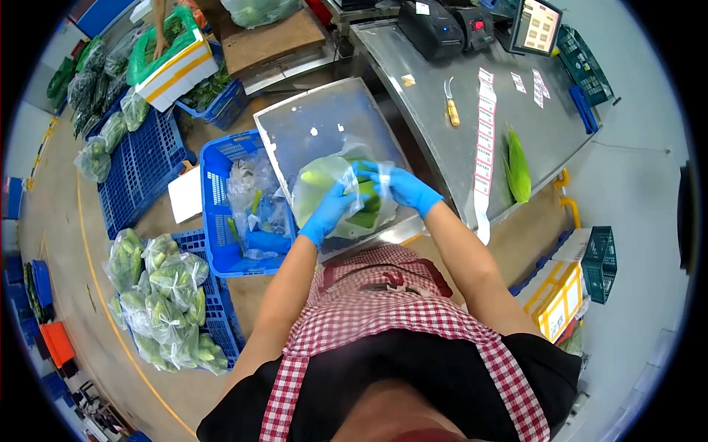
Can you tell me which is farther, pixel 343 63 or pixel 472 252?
pixel 343 63

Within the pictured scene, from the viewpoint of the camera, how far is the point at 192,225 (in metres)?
1.272

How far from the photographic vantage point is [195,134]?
1293mm

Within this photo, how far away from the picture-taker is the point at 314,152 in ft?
2.500

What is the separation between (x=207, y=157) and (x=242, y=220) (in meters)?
0.420

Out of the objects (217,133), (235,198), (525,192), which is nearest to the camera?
(525,192)

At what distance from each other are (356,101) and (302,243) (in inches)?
24.86

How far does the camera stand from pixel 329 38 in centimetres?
88.2

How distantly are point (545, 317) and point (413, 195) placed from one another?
57.16 inches

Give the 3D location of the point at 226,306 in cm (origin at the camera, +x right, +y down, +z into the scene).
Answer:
(-79.3, 57.0, 123.4)

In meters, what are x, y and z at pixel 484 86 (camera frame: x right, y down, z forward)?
(0.496, -0.484, 0.617)

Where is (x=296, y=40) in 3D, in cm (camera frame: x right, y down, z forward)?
(-23.5, -79.1, 75.7)

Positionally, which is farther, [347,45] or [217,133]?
[217,133]

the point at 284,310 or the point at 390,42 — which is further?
the point at 390,42

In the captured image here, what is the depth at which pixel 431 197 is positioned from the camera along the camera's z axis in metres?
0.426

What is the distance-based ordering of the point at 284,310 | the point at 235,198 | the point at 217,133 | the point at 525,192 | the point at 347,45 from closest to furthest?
the point at 284,310 → the point at 525,192 → the point at 347,45 → the point at 235,198 → the point at 217,133

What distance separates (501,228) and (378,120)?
49.17 inches

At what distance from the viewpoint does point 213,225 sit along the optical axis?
39.44 inches

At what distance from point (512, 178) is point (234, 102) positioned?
1497mm

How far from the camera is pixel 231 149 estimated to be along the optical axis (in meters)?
1.157

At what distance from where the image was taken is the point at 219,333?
3.758 feet

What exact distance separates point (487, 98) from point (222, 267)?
4.653 feet

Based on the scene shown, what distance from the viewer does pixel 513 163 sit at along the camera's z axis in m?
0.581
